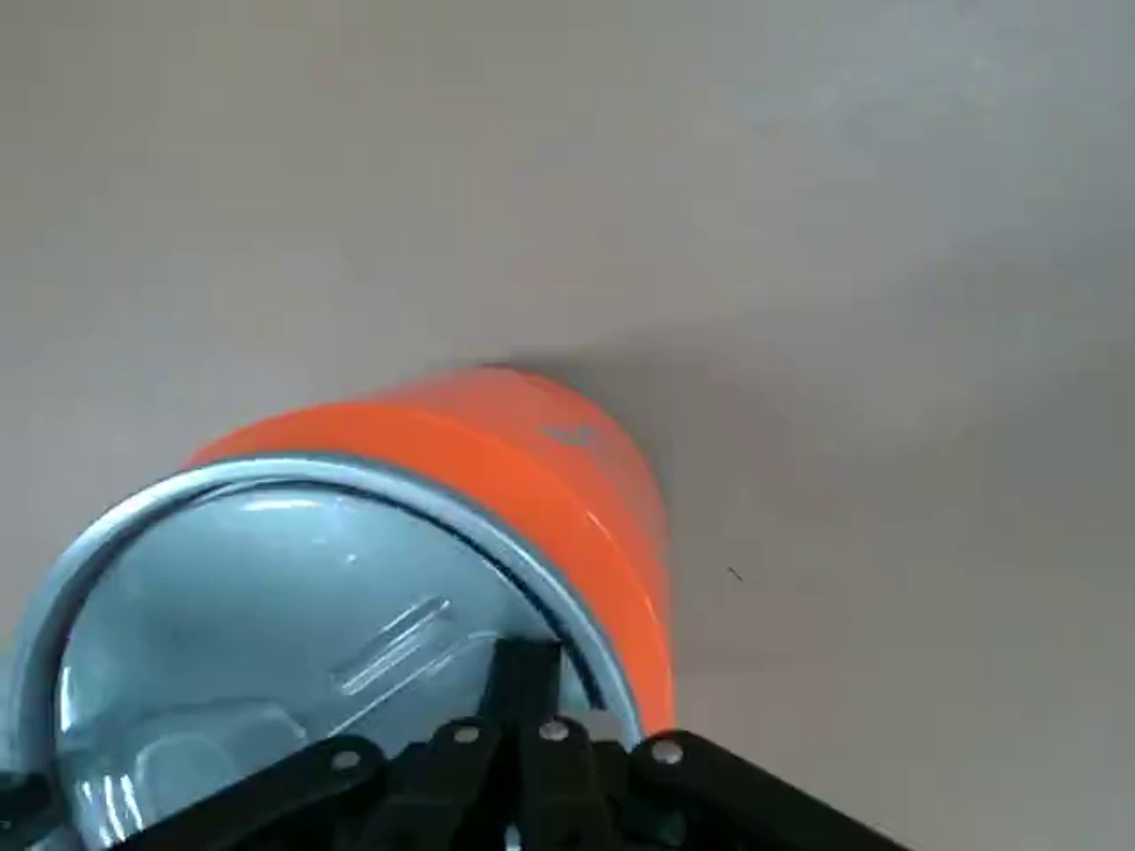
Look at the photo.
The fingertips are 19.6 cm off the table.
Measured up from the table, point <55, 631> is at 21.0 cm.
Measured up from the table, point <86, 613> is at 20.8 cm.
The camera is 34.2 cm above the table.
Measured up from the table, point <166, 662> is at 20.8 cm.
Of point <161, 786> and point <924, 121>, point <161, 786> is higher.
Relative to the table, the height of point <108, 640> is 20.8 cm.
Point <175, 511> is 20.9 cm above the table.
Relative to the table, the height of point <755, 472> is 0.0 cm.
